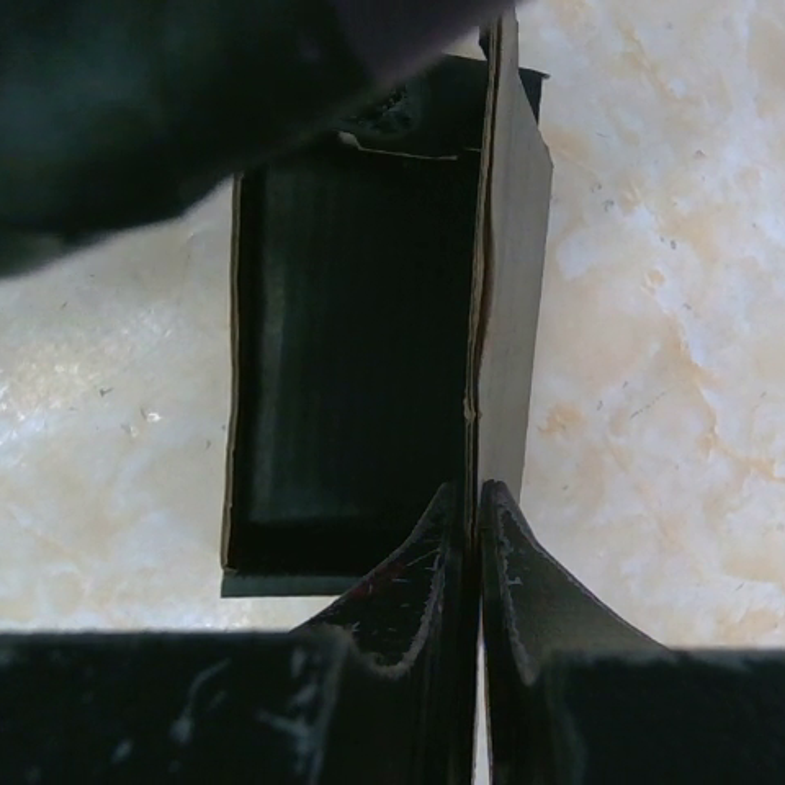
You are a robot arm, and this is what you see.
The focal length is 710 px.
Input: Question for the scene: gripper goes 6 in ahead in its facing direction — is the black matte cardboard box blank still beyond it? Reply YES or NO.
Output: NO.
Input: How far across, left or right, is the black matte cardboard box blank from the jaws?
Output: It's 1.0 in left.
